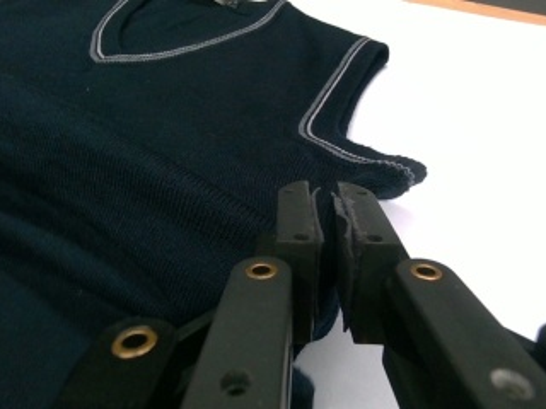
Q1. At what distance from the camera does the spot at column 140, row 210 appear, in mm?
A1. Roughly 167 mm.

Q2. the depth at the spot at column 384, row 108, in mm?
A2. Roughly 261 mm.

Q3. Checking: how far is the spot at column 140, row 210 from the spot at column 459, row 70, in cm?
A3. Roughly 27.1 cm.

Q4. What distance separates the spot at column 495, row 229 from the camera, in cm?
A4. Roughly 18.9 cm.

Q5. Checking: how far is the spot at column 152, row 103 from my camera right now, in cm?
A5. Roughly 23.9 cm.

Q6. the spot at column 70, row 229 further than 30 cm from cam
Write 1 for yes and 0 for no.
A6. 0

